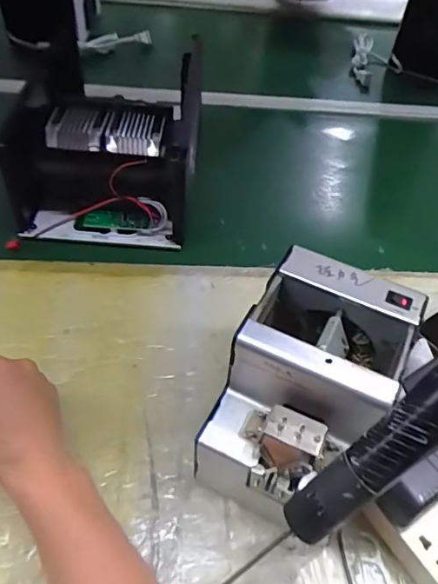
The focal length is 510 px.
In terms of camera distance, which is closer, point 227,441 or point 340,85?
point 227,441

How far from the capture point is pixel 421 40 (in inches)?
39.05

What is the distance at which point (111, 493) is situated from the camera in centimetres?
43.1

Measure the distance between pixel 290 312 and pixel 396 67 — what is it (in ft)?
2.727

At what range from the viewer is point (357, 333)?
0.440 meters

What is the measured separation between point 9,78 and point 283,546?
0.818 meters

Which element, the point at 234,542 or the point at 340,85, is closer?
the point at 234,542

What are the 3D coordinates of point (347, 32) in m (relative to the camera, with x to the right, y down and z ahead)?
(0.307, -0.621, 1.196)

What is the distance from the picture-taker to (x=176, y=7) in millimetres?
1174

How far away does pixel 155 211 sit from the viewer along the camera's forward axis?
628mm

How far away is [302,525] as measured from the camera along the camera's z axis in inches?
13.47

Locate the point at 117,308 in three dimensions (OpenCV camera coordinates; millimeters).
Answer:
(-109, 18, 553)

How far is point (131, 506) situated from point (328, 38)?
118.4cm

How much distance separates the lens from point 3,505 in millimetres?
422

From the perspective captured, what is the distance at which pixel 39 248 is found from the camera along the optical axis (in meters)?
0.641

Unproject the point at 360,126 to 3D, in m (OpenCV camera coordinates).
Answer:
(0.264, -0.310, 0.934)

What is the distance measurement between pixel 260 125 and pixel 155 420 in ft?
1.892

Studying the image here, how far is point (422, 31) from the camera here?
983 millimetres

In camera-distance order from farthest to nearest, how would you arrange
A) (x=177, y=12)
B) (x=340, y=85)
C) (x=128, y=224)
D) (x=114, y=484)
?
(x=177, y=12), (x=340, y=85), (x=128, y=224), (x=114, y=484)

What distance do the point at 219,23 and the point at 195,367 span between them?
41.34 inches

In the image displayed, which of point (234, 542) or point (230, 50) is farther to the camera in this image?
point (230, 50)

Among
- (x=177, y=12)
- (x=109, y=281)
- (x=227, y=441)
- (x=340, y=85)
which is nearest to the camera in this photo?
(x=227, y=441)

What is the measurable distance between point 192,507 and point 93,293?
10.04 inches
